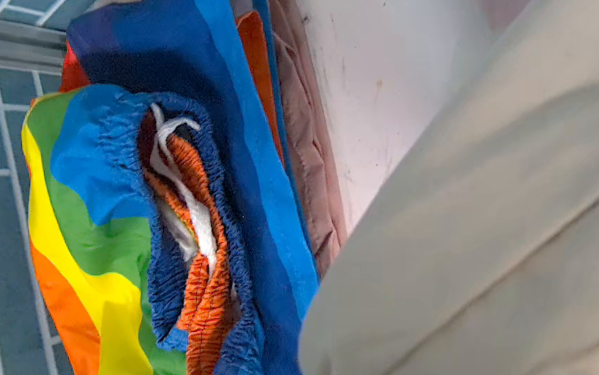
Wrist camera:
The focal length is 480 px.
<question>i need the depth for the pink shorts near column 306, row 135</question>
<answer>32.7 cm</answer>
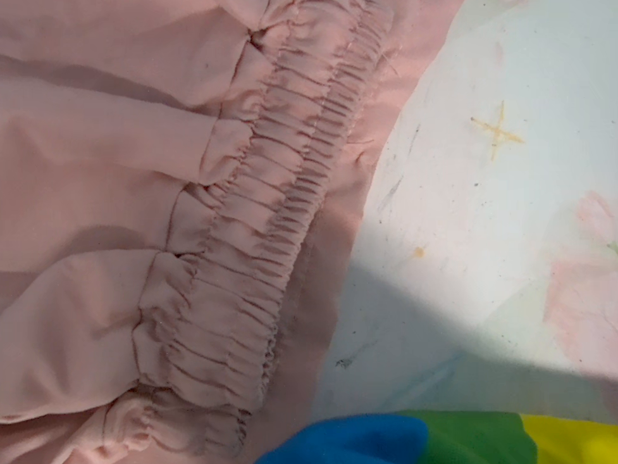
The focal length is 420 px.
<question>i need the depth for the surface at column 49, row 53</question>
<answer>12.9 cm</answer>
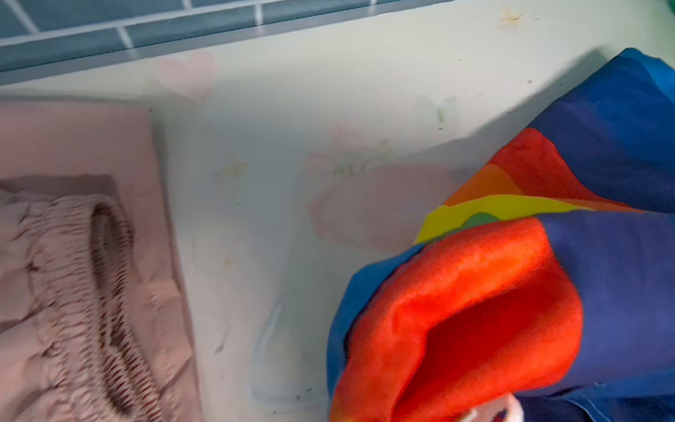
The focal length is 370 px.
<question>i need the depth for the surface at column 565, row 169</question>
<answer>32.6 cm</answer>
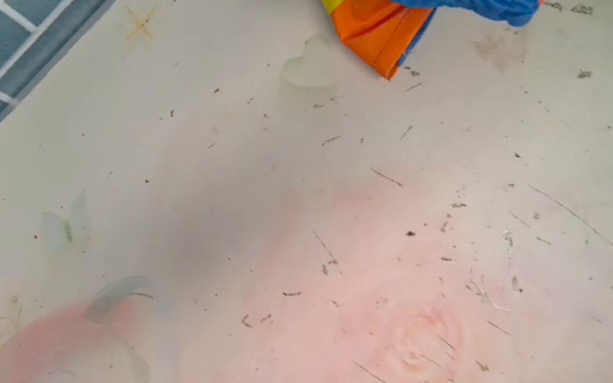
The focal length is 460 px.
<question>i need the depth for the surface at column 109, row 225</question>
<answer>29.6 cm</answer>
